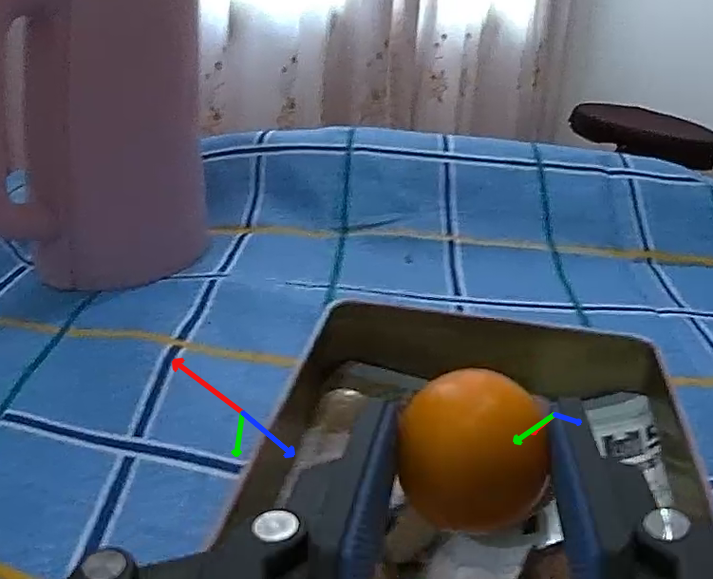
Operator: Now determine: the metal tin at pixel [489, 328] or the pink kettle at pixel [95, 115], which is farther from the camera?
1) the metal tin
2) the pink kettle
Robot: 2
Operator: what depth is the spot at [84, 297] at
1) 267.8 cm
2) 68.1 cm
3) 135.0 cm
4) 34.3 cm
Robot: 4
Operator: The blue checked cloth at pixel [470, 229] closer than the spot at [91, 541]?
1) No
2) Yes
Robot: 1
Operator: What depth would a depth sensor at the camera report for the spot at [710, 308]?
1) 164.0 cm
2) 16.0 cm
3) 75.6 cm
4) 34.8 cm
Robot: 4
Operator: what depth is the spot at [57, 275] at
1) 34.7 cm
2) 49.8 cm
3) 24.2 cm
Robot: 1
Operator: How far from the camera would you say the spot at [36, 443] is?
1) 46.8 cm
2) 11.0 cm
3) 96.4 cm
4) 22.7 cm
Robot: 4
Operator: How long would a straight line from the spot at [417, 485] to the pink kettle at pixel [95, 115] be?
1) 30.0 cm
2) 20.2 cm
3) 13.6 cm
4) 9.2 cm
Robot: 1
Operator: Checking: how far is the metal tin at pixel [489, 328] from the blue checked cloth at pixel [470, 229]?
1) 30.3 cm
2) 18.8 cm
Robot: 2
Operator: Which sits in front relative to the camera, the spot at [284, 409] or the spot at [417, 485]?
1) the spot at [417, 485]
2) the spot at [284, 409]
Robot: 1
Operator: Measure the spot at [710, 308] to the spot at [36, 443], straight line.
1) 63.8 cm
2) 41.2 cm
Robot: 2
